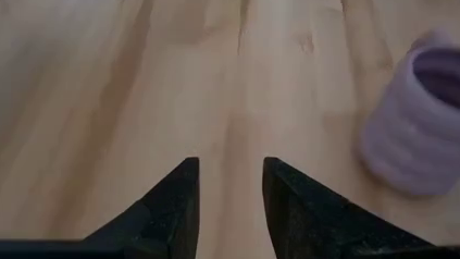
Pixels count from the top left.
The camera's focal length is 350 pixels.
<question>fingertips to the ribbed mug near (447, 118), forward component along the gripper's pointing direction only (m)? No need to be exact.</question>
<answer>~0.12 metres</answer>
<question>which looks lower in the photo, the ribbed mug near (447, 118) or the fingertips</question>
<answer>the fingertips</answer>
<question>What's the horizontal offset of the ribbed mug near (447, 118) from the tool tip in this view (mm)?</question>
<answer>152 millimetres to the right</answer>
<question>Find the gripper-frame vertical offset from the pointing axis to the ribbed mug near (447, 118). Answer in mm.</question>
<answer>26 millimetres down</answer>
